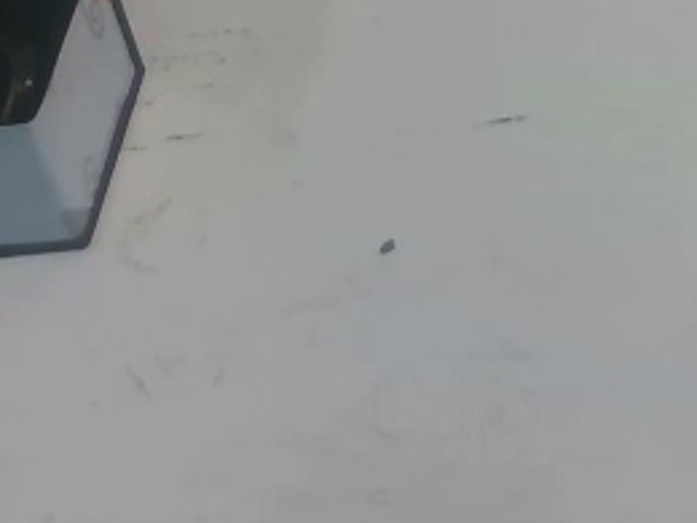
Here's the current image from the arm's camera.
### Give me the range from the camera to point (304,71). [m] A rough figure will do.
0.42 m.

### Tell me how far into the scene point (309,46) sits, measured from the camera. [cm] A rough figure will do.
43 cm.

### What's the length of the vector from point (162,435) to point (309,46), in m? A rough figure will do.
0.13 m.

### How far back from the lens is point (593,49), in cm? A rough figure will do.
40 cm.

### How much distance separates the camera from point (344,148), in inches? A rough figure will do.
15 in.

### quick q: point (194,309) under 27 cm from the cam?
No.

